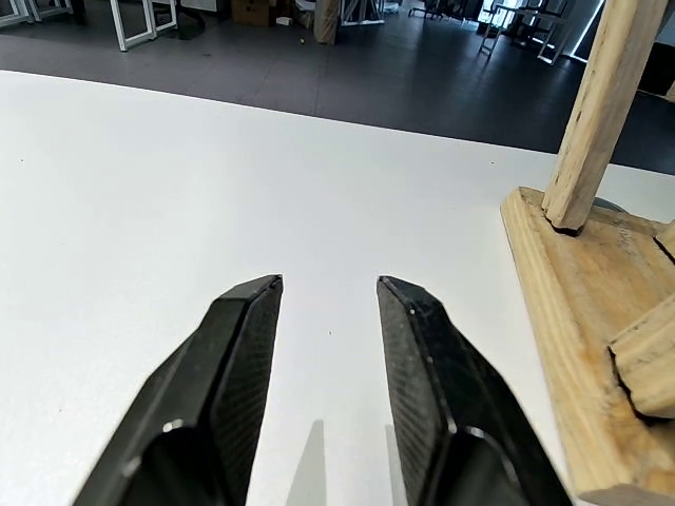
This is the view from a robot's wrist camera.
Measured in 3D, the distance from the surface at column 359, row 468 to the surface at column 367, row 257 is 13.1 centimetres.
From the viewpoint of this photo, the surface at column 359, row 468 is 13.2 centimetres away.
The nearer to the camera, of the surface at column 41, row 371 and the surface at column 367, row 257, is the surface at column 41, row 371.
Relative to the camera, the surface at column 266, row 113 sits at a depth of 37.7 centimetres.
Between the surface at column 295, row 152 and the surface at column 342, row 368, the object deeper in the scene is the surface at column 295, row 152.
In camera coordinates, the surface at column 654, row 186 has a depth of 42.3 centimetres.
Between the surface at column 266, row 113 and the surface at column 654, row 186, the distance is 51.5 centimetres.
